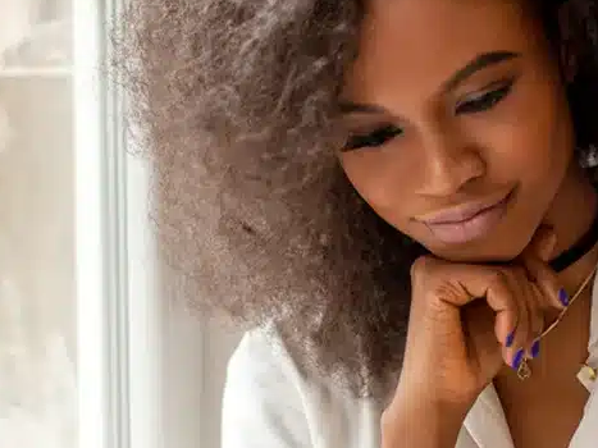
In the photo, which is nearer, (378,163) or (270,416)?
(378,163)

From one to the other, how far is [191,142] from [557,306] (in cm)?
30

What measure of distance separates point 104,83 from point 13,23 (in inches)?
5.0

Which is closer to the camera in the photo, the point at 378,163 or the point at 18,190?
the point at 378,163

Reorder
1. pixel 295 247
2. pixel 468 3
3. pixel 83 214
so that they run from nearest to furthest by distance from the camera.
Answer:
pixel 468 3 < pixel 295 247 < pixel 83 214

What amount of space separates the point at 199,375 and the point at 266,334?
0.84 ft

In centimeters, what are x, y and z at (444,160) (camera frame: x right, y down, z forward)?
(9, -4, 88)

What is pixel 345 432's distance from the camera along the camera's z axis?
1099mm

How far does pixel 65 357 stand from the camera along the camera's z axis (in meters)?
1.25

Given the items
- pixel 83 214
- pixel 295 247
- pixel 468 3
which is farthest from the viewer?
pixel 83 214

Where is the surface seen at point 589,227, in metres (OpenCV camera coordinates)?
(0.23, 0.00, 1.09)

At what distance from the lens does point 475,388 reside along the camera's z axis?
39.7 inches

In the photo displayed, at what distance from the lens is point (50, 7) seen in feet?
4.01

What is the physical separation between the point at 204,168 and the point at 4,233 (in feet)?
0.72

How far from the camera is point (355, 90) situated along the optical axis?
0.90 meters

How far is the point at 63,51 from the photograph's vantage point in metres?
1.24

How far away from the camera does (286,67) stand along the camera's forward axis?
89cm

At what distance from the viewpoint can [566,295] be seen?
1.04 m

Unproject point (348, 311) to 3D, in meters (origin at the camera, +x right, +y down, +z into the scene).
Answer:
(0.04, 0.07, 1.09)

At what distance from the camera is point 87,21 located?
1282 mm

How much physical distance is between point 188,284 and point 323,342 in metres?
0.15

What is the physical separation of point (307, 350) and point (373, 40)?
314 millimetres

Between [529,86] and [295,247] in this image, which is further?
[295,247]
